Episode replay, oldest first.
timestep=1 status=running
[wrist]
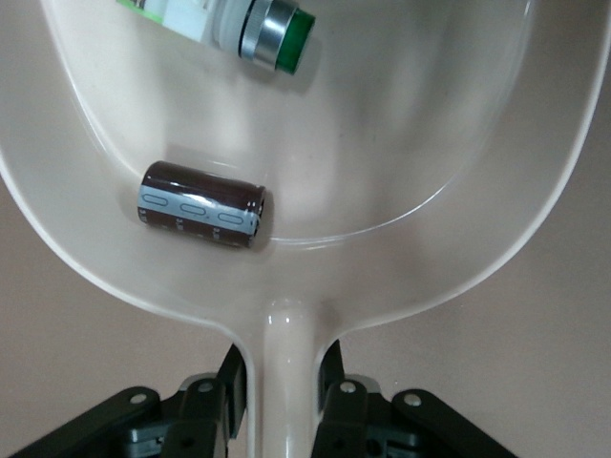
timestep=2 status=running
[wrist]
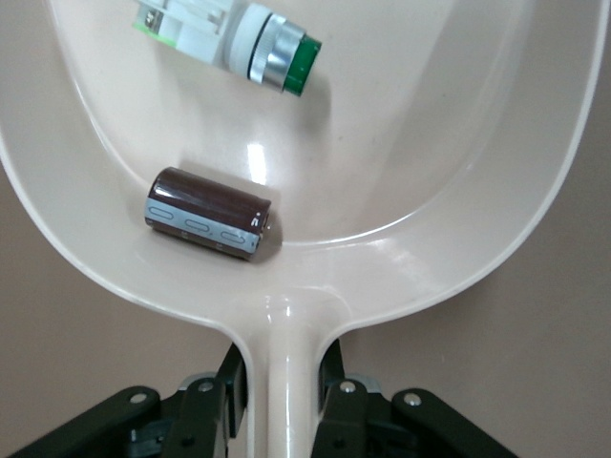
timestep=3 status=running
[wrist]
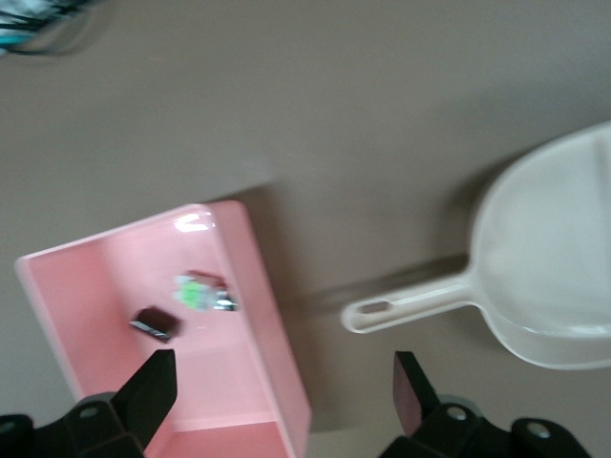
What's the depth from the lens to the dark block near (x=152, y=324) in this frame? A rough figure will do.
Roughly 49 cm.
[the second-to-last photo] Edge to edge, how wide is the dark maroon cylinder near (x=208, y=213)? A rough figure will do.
Roughly 4 cm.
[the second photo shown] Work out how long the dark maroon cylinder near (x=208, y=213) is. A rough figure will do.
Roughly 8 cm.
